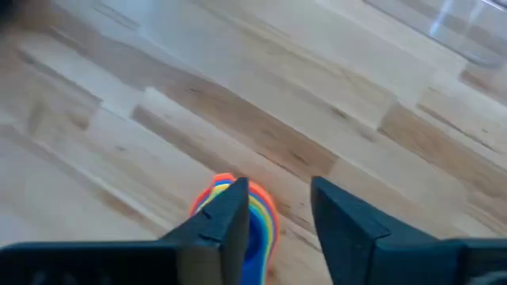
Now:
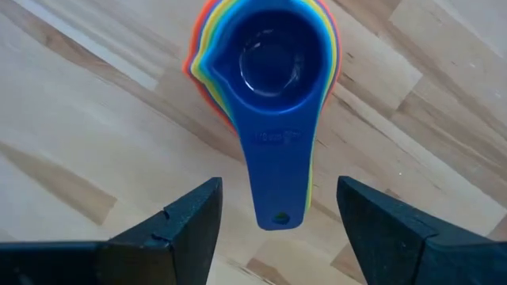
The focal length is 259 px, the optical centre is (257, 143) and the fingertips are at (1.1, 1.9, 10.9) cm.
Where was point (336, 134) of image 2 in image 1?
[296, 260]
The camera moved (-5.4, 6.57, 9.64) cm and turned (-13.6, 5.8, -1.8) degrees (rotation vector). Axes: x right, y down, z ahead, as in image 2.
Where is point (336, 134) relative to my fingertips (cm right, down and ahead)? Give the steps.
Match in image 1: (296, 260)
Lens distortion: small
Corrected for the turn = (296, 260) rotated by (13.6, -5.8, 1.8) degrees = (265, 192)
Disparity in x = 265 - 336 = -71 px
Pixels from centre = 265 - 257 = 8 px
Depth = (focal length · move right - pixels from centre · move ahead) / disparity = (259 · (-5.4) - 8 · 9.64) / (-71) = (-1398.6 - 77.12) / (-71) = -1475.72 / (-71) = 20.8 cm
Right of the camera = (x - centre x) · depth / focal length = (336 - 257) · 20.8 / 259 = 6.3 cm
Down from the camera = (y - centre y) · depth / focal length = (134 - 143) · 20.8 / 259 = -0.7 cm
From the fingertips = (right, down, depth) - fingertips = (6.3, -0.7, 20.8) - (1.1, 1.9, 10.9) = (5.2, -2.6, 9.9) cm
Is that point where the fingertips would close? no
